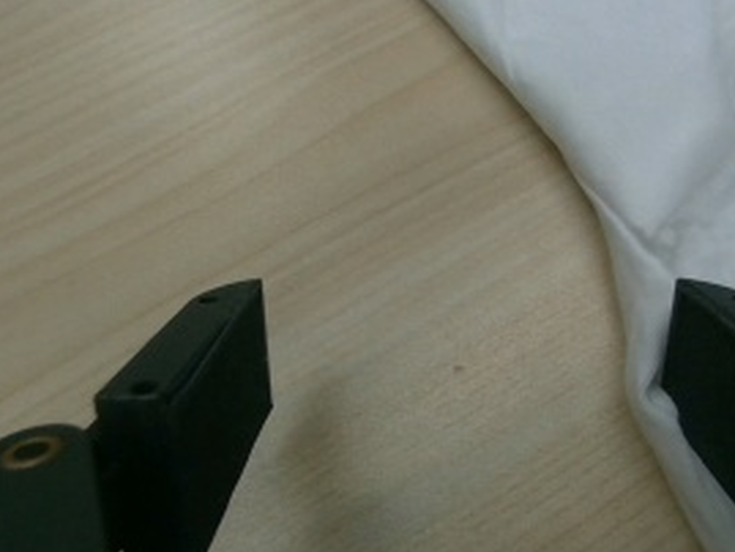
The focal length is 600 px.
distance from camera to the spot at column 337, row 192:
5.6 inches
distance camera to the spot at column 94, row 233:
5.8 inches
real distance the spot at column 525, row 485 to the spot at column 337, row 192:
3.0 inches
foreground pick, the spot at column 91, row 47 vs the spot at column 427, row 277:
The spot at column 427, row 277
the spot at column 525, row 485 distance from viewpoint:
4.2 inches
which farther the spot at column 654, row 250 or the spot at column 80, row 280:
The spot at column 80, row 280
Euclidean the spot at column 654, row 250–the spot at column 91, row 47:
6.5 inches
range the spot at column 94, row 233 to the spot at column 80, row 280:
0.5 inches
